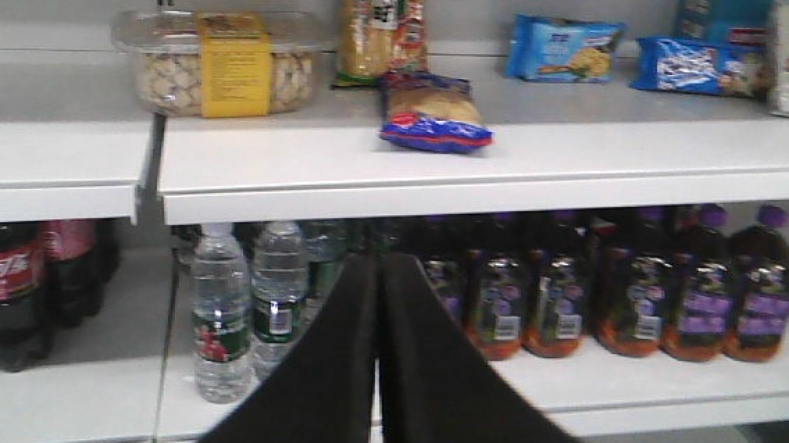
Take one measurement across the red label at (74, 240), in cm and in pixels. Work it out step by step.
True size ≈ 6.2 cm
Edge pixels: (42, 240), (95, 240)
Size in the image = 95 - 42 = 53 px
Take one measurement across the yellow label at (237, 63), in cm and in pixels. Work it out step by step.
True size ≈ 7.0 cm
Edge pixels: (201, 66), (269, 61)
Size in the image = sqrt((269 - 201)^2 + (66 - 61)^2) = 68 px
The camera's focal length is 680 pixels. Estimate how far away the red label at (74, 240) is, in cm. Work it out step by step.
Depth = focal length * true size / size in the image = 680 * 6.2 / 53 = 79.5 cm
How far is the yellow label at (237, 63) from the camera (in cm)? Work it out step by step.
Depth = focal length * true size / size in the image = 680 * 7.0 / 68 = 70.0 cm
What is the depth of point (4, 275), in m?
0.740
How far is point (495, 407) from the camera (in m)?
0.072
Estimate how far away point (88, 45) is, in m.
0.890
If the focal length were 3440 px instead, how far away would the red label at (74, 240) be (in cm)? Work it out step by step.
Depth = focal length * true size / size in the image = 3440 * 6.2 / 53 = 402.4 cm
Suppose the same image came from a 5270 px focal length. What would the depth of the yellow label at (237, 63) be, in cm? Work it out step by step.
Depth = focal length * true size / size in the image = 5270 * 7.0 / 68 = 542.5 cm
